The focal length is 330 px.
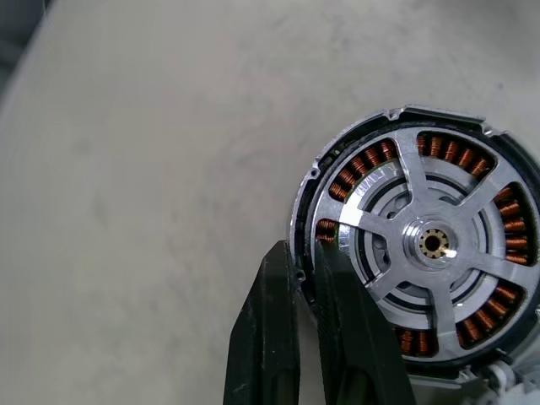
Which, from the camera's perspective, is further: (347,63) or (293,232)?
(347,63)

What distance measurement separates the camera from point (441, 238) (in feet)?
0.314

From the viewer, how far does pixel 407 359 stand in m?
0.093

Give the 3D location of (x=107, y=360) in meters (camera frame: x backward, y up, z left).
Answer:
(-0.101, -0.049, 0.048)

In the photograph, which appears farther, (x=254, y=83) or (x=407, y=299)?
(x=254, y=83)

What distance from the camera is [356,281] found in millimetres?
77

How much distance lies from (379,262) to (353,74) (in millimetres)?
77

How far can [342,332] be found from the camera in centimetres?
6.5

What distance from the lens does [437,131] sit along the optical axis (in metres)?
0.103

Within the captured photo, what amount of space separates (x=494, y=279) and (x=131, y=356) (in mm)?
112

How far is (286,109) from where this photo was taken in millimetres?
126

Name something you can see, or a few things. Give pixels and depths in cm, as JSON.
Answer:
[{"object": "motor housing", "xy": [422, 245], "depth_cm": 9.5}]

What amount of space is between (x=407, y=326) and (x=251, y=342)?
0.054 m

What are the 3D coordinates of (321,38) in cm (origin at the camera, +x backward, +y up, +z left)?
(-13.3, 6.6, -2.3)

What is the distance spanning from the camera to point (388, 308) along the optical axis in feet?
0.315

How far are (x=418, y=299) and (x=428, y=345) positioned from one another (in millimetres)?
13

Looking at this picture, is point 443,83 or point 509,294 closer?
point 509,294

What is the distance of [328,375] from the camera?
0.068 metres
